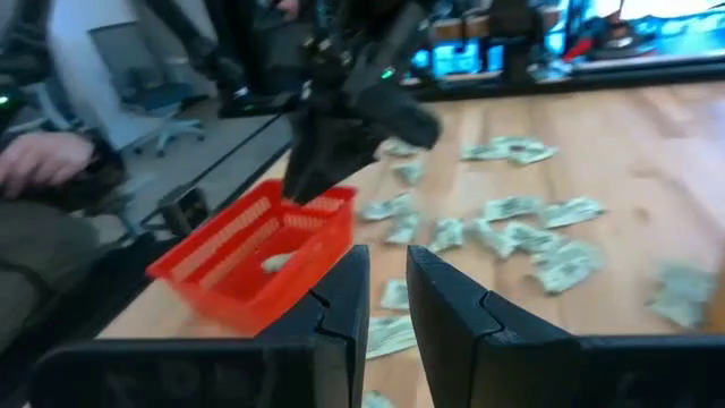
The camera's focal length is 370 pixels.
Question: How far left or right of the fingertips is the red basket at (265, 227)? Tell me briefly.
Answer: Just about 10.8 cm left.

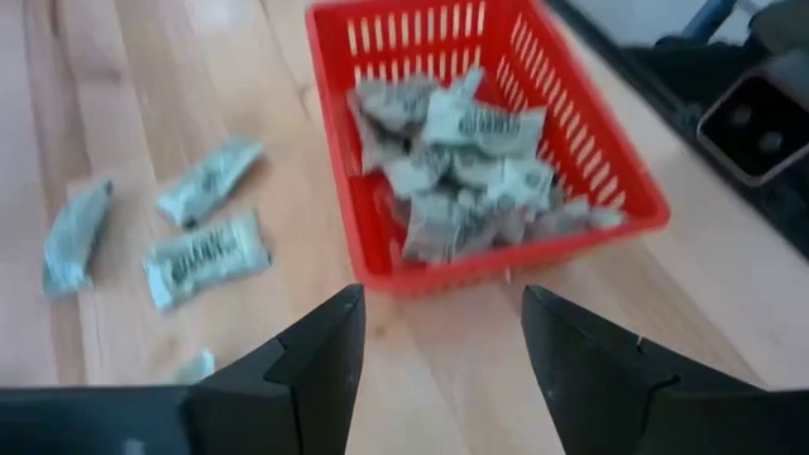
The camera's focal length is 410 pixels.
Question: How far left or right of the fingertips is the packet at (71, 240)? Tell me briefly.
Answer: Just about 16.6 cm left.

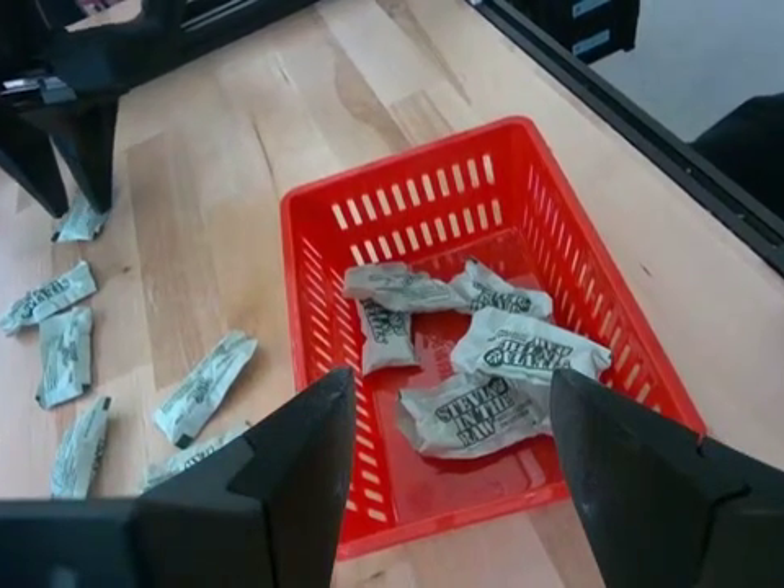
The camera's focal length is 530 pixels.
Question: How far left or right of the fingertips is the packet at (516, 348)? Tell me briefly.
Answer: Just about 3.2 cm right.

